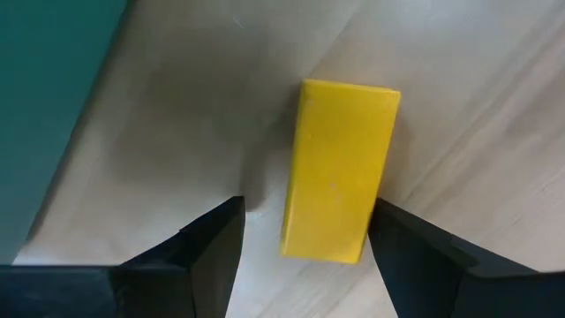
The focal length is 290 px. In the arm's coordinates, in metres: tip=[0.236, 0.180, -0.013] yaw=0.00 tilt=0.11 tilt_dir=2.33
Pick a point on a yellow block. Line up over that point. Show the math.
Yellow block: pixel (340, 170)
Spot straight below the gripper: (310, 211)
Error right in the picture ≈ 0.009 m
Error up in the picture ≈ 0.021 m
Picture right, in the arm's axes = (cos(yaw), sin(yaw)) = (cos(0.00), sin(0.00)) = (1.000, 0.000)
Picture up, in the arm's axes = (-sin(yaw), cos(yaw)) = (0.000, 1.000)
Move = error right × picture right + error up × picture up = 0.009 × (1.000, 0.000) + 0.021 × (0.000, 1.000) = (0.009, 0.021) m
Goal = tip + move = (0.236, 0.180) + (0.009, 0.021) = (0.245, 0.201) m
Length of the move = √(0.009² + 0.021²) = 0.023 m
Lined up before moving (within 0.02 m)? 0.023 ≥ 0.02, so no
